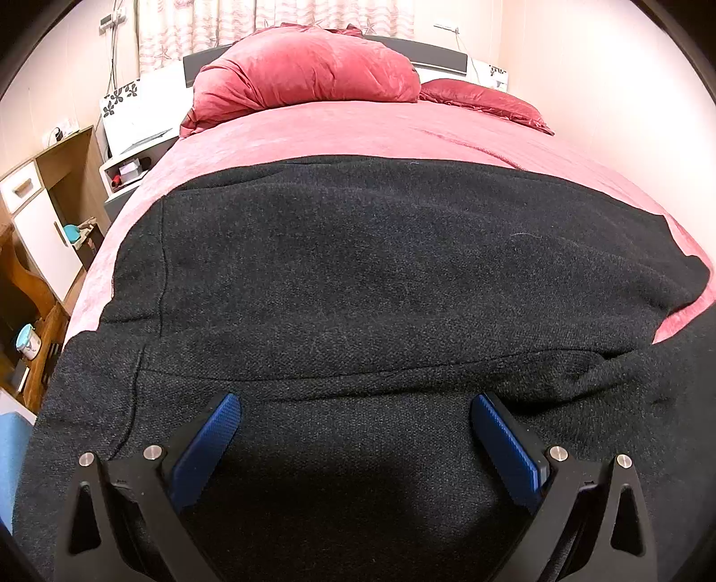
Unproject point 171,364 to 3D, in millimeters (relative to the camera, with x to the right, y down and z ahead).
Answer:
(-84, 25, 104)

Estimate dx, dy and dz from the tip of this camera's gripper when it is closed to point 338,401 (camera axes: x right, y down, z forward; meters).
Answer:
(-0.006, 0.001, -0.028)

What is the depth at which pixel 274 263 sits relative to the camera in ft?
0.462

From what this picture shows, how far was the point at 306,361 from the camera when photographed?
10.8 cm

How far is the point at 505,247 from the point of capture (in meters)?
0.151

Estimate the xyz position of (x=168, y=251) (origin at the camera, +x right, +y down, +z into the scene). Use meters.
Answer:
(-0.121, -0.038, 0.146)

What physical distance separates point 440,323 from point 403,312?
0.68 inches

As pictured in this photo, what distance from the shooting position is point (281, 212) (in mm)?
157

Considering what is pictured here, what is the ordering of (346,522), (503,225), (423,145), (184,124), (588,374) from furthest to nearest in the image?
(184,124) → (423,145) → (503,225) → (588,374) → (346,522)

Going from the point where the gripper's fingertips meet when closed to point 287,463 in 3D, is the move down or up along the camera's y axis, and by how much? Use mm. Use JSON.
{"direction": "down", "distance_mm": 20}

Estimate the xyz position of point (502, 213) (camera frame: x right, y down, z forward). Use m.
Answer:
(0.115, -0.075, 0.184)

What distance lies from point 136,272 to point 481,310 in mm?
203

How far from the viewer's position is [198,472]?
0.065 m

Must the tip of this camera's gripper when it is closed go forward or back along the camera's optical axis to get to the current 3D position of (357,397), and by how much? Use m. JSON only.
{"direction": "back", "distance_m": 0.026}

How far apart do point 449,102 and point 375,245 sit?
4.536ft

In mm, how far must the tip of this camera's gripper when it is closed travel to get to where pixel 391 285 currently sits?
50

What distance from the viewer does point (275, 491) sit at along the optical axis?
79mm

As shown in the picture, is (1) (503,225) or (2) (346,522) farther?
(1) (503,225)

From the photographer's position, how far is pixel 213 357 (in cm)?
10.8

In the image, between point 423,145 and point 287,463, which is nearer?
point 287,463

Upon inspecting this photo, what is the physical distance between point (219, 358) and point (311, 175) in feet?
0.496

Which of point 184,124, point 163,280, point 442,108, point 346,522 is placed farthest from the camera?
point 442,108

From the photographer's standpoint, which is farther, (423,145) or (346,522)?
(423,145)

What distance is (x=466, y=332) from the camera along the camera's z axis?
0.369 feet

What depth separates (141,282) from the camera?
13.2 cm

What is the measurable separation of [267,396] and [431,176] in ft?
0.653

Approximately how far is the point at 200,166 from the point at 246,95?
57.6 cm
